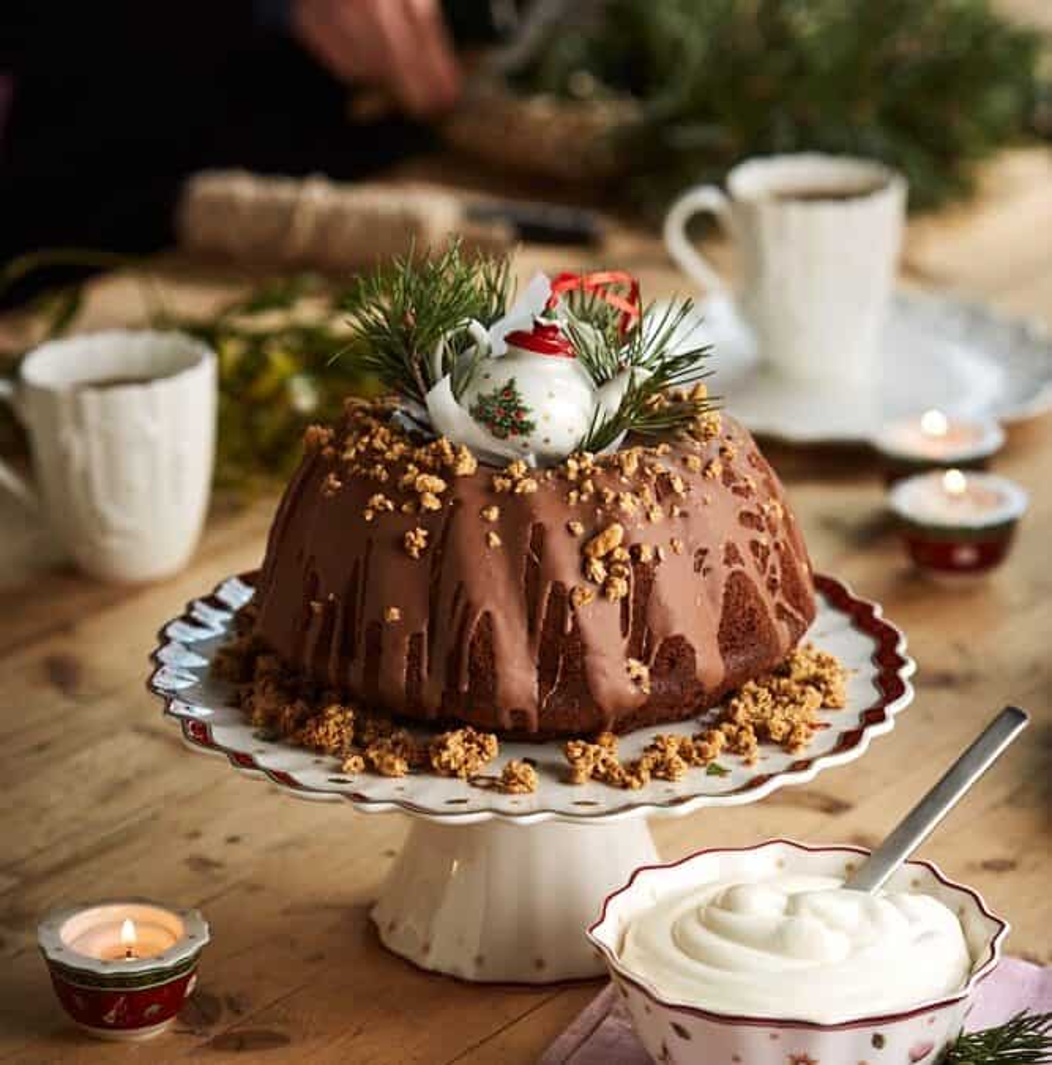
Q: How much distance separates the camera from point x=81, y=611 in m? Reply in plain English.
A: 1.54 m.
Q: How far do you reckon the white teapot ornament at x=524, y=390 is from the white cake stand at x=521, y=843 in m? Reply in plain English.
A: They're about 0.18 m apart.
Q: Tell me the distance from the viewpoint to the white ceramic mug at x=806, y=257. (in m) Reply in plain English.
A: About 1.67 m.
